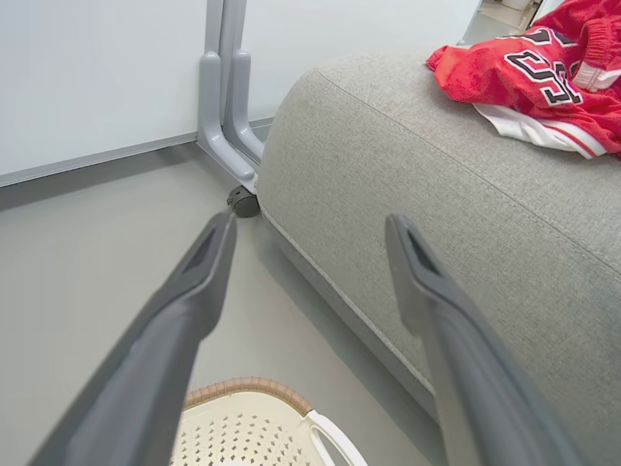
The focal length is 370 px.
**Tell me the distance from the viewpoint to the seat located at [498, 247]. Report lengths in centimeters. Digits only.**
31.7

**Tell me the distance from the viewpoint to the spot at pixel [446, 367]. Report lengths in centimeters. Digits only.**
7.1

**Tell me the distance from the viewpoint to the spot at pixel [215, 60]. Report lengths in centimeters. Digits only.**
63.2

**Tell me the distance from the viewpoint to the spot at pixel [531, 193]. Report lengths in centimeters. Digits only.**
31.7

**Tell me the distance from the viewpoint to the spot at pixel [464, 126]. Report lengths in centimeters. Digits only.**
36.1

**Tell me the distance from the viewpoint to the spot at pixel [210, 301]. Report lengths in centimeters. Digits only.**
8.2

